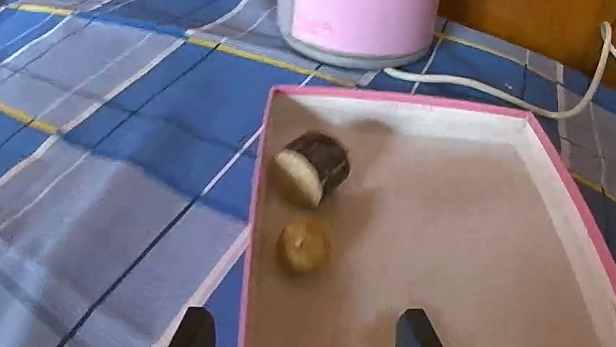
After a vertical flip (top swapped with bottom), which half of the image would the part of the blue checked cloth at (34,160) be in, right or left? left
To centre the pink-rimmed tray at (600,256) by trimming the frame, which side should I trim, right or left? left
